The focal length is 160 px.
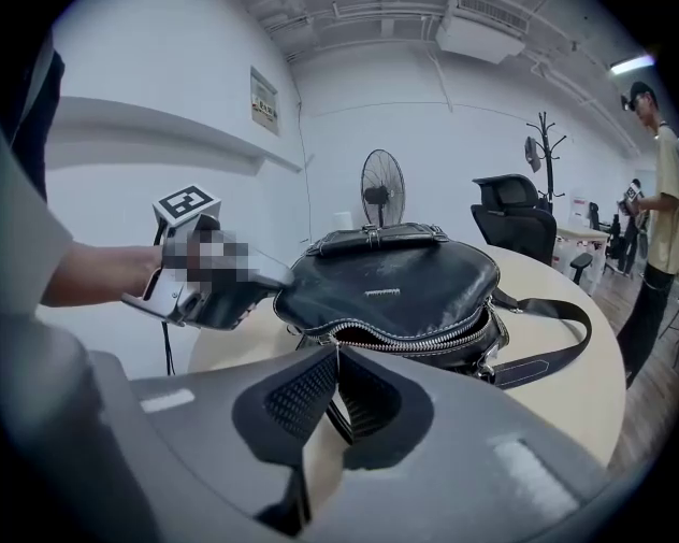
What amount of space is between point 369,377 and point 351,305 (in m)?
0.08

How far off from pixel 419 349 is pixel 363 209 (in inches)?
63.31

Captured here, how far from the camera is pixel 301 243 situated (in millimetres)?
1600

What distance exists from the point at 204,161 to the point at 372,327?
108.5 cm

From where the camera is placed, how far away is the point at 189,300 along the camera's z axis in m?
0.13

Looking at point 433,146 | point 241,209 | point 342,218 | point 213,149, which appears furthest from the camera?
point 433,146

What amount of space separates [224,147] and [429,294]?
3.978ft

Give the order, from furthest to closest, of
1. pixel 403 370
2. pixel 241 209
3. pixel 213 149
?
pixel 241 209
pixel 213 149
pixel 403 370

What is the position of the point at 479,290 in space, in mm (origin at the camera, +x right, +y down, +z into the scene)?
(121, 17, 114)

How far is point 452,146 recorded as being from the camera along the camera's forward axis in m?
1.22

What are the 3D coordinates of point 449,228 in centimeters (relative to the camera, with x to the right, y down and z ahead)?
(114.9, -44.5, 147.1)

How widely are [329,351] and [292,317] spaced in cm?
5.7

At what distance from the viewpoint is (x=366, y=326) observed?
0.12 m

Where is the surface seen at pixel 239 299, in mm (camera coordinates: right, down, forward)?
(-112, 32, 163)

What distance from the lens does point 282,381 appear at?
6.2 cm

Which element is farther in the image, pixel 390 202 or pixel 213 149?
pixel 390 202

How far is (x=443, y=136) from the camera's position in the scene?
3.945 feet

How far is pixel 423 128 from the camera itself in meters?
1.22

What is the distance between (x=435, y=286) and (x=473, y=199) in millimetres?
1922

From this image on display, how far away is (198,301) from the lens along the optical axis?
13.8 centimetres

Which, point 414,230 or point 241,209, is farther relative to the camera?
point 241,209

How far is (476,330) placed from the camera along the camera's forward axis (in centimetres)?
10.6

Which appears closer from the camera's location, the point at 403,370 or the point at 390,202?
the point at 403,370
